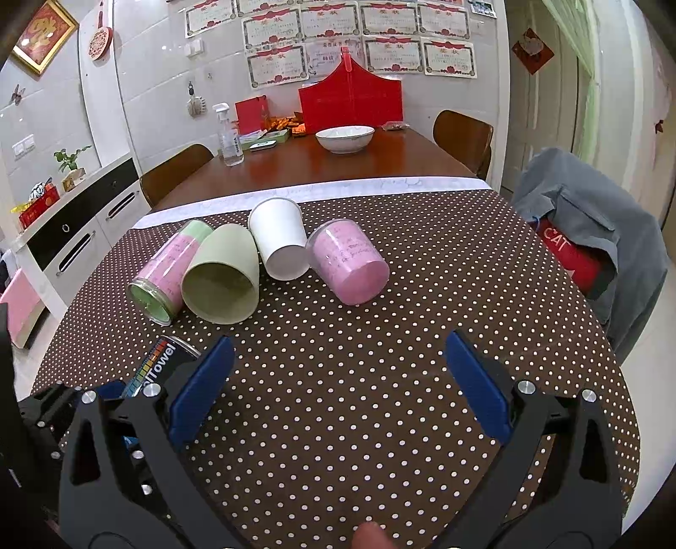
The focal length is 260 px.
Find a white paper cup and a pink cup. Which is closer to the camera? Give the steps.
White paper cup: at (275, 221), depth ≈ 28.7 cm
Pink cup: at (341, 254), depth ≈ 23.7 cm
Depths: 23.7 < 28.7
Answer: pink cup
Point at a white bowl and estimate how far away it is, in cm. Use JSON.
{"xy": [343, 139], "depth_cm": 63.2}
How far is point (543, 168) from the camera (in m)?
0.493
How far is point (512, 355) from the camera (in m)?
0.185
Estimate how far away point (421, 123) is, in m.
1.120
